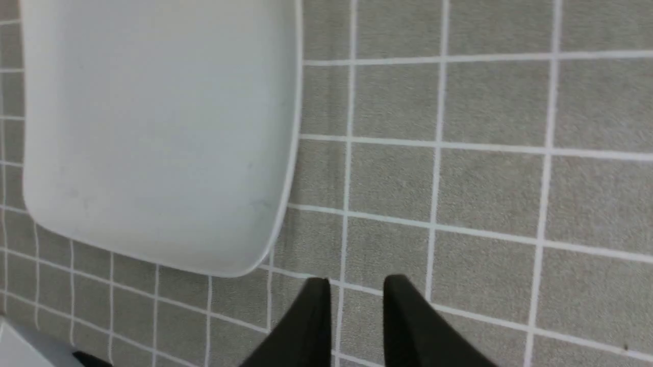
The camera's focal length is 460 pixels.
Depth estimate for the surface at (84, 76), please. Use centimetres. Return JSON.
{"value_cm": 34.3}
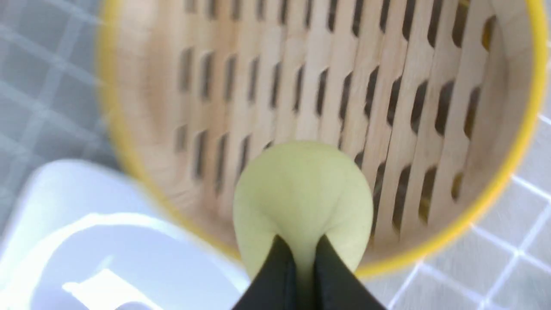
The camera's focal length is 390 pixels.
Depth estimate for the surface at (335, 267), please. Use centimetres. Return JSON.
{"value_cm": 9.3}
